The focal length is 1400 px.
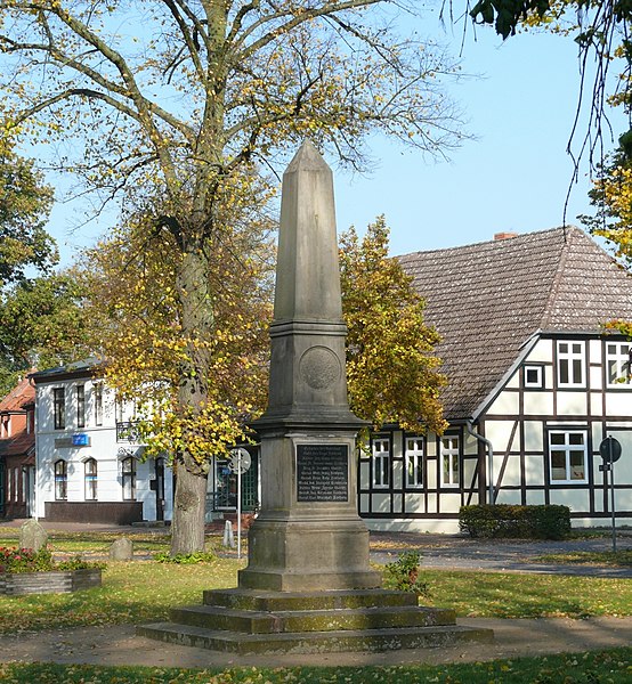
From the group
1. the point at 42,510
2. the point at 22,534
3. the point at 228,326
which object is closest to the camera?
the point at 22,534

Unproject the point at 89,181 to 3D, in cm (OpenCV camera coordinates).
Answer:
(-449, -318, 2777)

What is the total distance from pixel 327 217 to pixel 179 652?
559 centimetres

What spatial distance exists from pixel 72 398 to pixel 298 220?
1891 inches

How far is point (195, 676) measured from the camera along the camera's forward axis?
12.1m

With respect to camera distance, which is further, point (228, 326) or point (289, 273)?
point (228, 326)

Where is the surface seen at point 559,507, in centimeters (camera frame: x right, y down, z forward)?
(708, 482, 4069)

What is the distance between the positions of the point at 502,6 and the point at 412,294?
34.8 m

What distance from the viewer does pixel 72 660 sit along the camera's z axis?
13672mm

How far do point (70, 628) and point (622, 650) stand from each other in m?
6.77

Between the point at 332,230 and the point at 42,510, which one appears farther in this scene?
the point at 42,510

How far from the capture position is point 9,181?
50.7 meters

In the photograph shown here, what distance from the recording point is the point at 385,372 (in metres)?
40.0

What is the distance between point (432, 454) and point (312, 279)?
31.1 meters

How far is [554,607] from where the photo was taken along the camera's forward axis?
18516 millimetres

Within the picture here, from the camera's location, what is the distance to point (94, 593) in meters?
21.4

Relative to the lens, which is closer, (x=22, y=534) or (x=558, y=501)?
(x=22, y=534)

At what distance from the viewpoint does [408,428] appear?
42.1 metres

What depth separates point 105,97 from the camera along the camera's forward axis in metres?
28.2

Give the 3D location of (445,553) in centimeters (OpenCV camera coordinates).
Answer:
(309, 505, 3341)

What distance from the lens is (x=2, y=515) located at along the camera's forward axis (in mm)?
73375

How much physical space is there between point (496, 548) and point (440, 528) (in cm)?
1055

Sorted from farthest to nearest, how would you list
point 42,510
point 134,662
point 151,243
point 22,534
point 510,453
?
point 42,510, point 510,453, point 151,243, point 22,534, point 134,662
